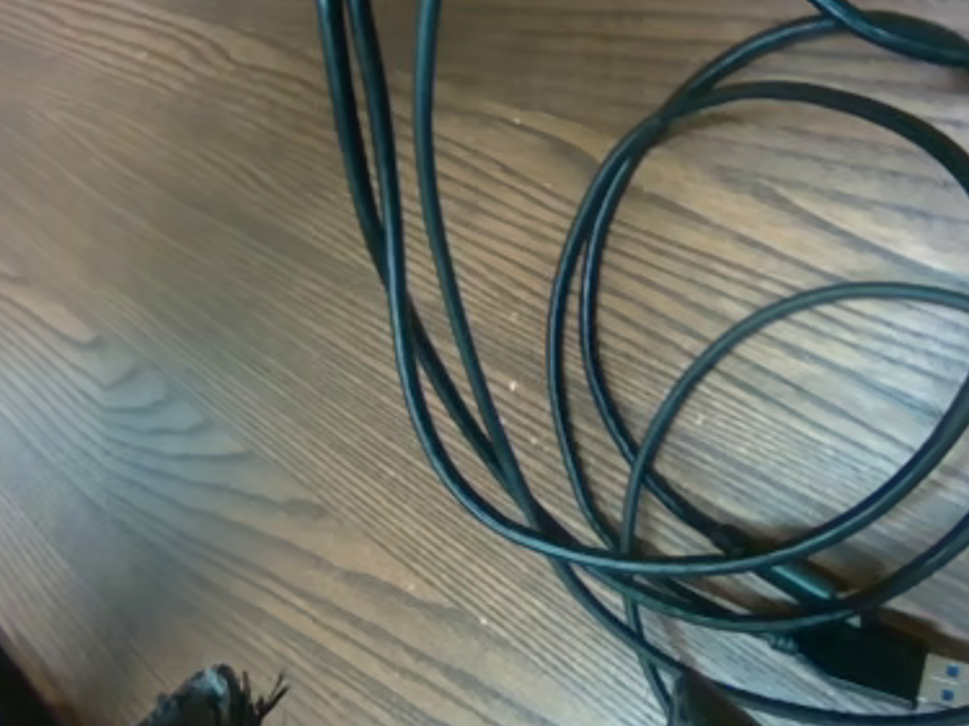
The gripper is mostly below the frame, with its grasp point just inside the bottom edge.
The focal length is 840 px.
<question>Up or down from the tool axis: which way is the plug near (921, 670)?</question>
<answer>Down.</answer>
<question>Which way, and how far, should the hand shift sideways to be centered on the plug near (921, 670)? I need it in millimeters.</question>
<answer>Right: 107mm.</answer>
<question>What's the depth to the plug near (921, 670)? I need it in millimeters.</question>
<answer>Roughly 199mm.</answer>
